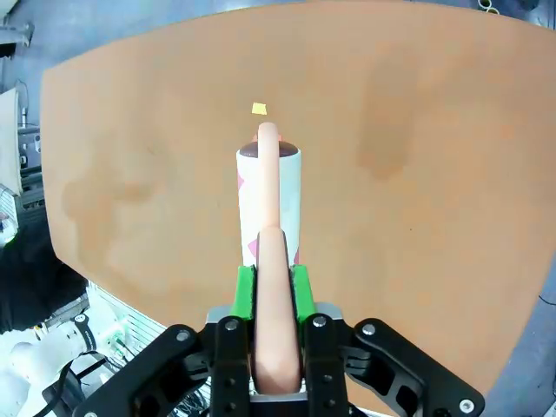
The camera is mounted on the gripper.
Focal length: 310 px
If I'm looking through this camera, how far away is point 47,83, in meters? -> 0.690 meters
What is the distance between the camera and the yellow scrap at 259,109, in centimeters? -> 40.2 centimeters
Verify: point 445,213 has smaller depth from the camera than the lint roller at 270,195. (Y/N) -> N
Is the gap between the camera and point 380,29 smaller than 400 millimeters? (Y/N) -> Y
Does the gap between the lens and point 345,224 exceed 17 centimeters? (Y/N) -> Y
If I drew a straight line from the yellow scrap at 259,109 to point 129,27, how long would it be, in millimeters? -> 1855 millimeters
